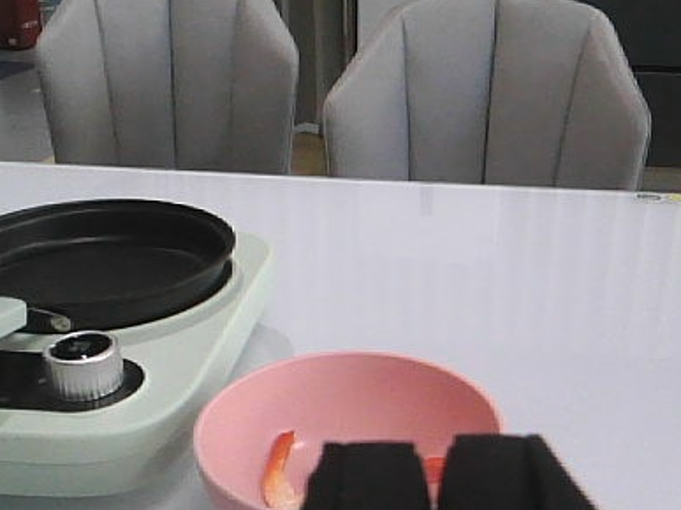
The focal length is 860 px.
### What's the additional depth of the point at (333, 148) compared with the point at (484, 301) (m)? Just the number.
0.65

### Tell me which of the point at (131, 14) and the point at (648, 132) sits nearer to the lens.
point at (648, 132)

### How far from the camera would you say the point at (535, 403) is (m)? Just the number.
0.50

### Tell me the distance from the viewpoint to the point at (572, 174). Use m. Just the number.
1.26

### Give the depth of the point at (361, 87) relative to the camera. Use m. Just the number.
1.29

### Report the point-to-point distance between the point at (361, 87) and the point at (535, 403). Use m. Just the number.
0.86

